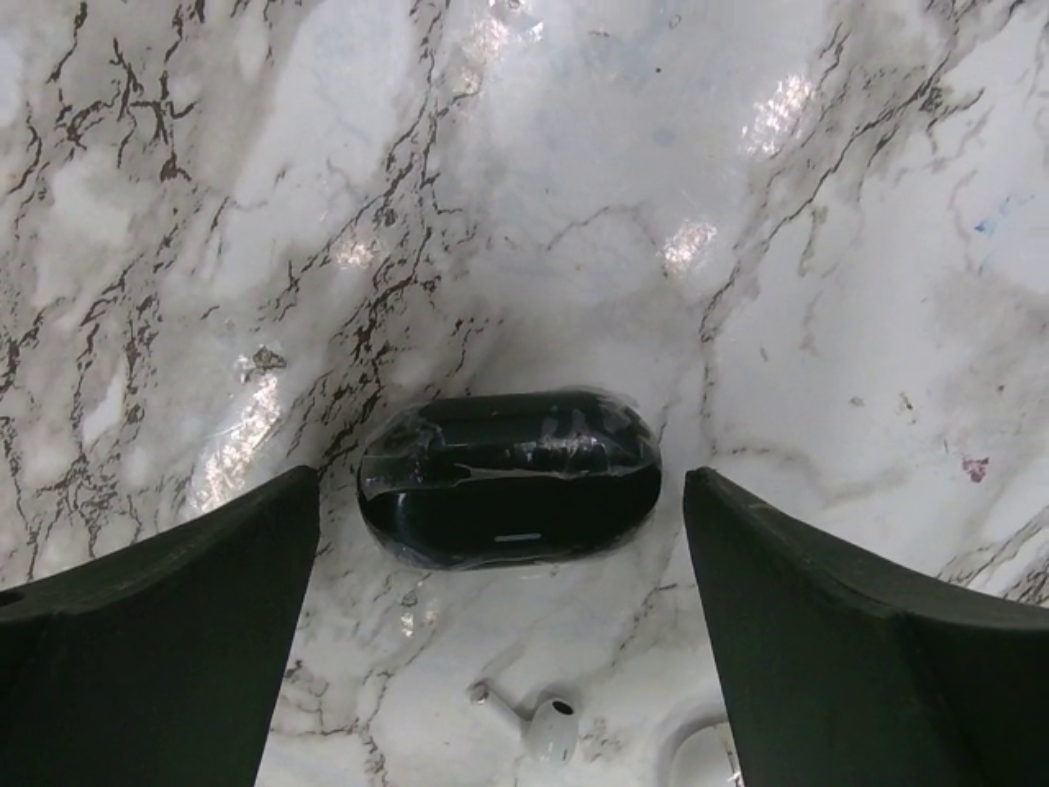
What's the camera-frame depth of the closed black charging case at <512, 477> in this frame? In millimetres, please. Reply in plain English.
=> Looking through the camera, the closed black charging case at <512, 477> is about 131 millimetres away.
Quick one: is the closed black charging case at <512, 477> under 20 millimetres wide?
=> Nope
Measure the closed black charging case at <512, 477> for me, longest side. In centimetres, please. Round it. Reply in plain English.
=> Lengthwise, the closed black charging case at <512, 477> comes in at around 6 centimetres.
